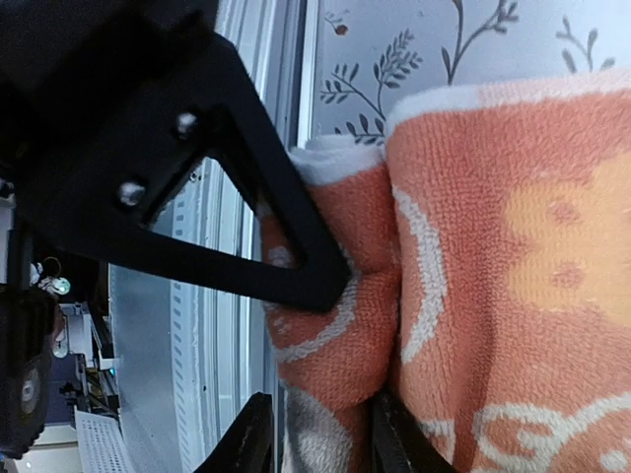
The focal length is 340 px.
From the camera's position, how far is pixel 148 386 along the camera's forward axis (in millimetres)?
335

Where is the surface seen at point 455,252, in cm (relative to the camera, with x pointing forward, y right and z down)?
(7.5, 3.2, 0.4)

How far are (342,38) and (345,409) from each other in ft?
0.481

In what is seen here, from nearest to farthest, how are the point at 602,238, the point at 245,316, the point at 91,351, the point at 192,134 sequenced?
the point at 602,238 → the point at 192,134 → the point at 245,316 → the point at 91,351

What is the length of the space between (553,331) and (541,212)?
0.028m

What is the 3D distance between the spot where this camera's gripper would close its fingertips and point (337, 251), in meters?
0.048

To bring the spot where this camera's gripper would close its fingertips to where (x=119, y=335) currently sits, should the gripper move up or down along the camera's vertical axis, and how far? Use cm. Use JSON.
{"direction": "down", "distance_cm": 11.8}

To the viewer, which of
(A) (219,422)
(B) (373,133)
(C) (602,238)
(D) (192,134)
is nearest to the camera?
(C) (602,238)

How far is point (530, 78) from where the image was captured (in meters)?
0.077

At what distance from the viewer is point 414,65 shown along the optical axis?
10.8 cm

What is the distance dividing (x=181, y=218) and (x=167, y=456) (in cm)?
27.7

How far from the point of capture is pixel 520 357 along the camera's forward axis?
0.067 m

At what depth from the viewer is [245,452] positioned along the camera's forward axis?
65 mm

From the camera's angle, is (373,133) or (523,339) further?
(373,133)

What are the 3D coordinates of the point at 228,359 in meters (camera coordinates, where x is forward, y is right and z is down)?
(0.192, -0.055, 0.077)

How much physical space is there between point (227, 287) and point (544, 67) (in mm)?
108

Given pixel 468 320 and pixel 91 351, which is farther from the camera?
pixel 91 351

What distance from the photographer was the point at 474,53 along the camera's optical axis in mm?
91

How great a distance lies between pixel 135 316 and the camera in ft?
1.241

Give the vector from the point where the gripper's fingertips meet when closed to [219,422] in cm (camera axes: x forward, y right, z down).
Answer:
(10.8, -6.9, 7.9)

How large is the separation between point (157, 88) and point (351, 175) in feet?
0.174

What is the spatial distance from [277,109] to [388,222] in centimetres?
11.6

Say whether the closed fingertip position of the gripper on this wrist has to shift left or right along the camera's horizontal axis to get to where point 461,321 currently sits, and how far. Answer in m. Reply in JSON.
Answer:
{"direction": "right", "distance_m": 0.034}

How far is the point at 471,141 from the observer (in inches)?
2.80

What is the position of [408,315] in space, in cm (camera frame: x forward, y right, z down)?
(8.0, 2.3, 2.0)

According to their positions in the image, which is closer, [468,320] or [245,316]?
[468,320]

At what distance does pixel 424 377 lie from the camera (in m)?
0.076
